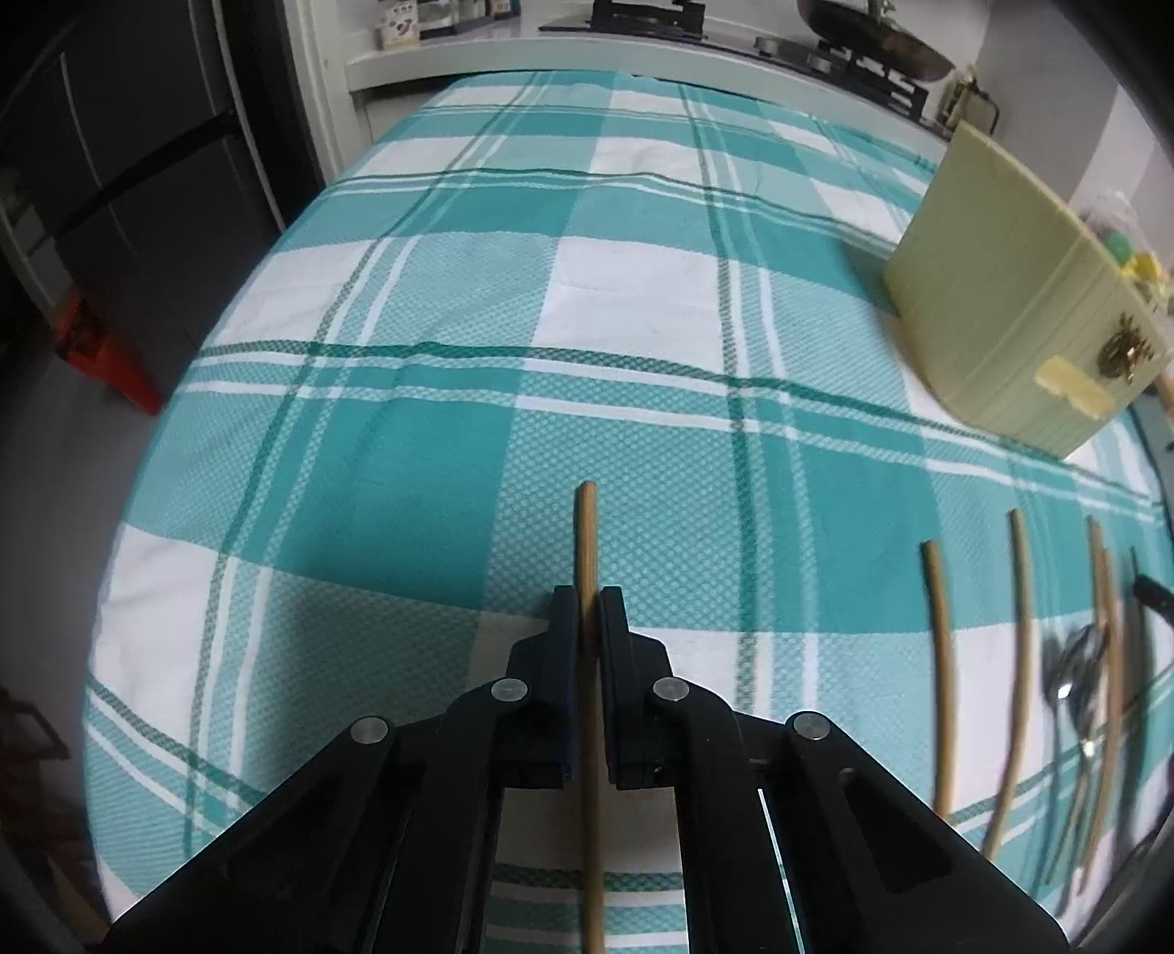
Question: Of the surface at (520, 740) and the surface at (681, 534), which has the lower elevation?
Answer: The surface at (681, 534).

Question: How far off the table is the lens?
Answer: Around 12.9 cm.

